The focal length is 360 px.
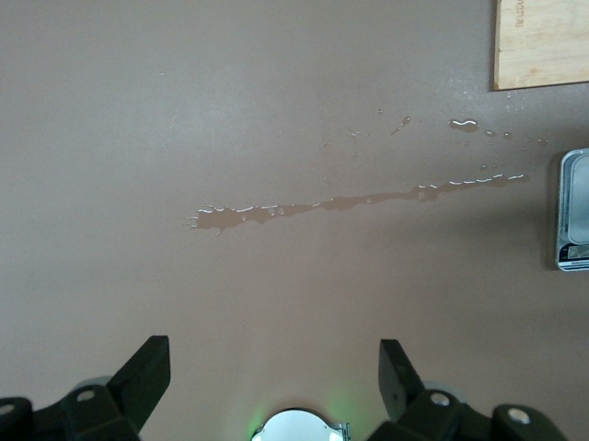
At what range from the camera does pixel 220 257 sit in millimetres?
650

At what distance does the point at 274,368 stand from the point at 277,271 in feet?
0.674

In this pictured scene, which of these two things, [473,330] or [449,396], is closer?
[449,396]

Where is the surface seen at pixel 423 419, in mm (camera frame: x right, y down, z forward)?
(35, 54, 98)

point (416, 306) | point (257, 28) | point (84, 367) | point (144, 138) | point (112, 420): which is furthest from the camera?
point (84, 367)

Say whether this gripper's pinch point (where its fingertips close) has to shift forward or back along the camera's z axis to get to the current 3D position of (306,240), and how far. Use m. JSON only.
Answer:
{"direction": "forward", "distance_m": 0.468}

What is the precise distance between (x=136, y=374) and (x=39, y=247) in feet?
2.274

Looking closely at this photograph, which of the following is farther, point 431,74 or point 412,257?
point 412,257

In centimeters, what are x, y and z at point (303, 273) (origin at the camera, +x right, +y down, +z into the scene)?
(1.1, 8.9, 64.8)

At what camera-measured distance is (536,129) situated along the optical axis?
1.847 ft

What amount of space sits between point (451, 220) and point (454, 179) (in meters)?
0.069

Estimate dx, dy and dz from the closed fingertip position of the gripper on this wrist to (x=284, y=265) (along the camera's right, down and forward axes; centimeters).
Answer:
(-1.2, 1.3, 48.2)

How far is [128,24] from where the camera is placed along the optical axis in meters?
0.561

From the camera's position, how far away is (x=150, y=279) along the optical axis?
66.9cm

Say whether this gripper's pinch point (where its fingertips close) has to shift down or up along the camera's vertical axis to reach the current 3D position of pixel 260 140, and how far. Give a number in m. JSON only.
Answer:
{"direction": "up", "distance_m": 0.203}

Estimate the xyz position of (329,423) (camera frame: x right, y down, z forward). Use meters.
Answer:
(0.064, 0.406, 0.723)

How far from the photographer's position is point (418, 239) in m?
0.619

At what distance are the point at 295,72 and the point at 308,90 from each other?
35 mm

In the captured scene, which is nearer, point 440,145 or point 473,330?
point 440,145

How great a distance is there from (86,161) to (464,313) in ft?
2.392

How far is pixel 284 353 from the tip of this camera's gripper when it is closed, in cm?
55.8

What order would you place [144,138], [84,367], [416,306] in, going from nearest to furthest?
[144,138] → [416,306] → [84,367]

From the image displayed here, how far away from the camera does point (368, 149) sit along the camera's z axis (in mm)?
587

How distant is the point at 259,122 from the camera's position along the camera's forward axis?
1.927ft

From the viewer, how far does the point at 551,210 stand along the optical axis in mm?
593

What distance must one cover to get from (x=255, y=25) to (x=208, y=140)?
0.194 meters

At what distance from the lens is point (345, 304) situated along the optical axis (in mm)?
658
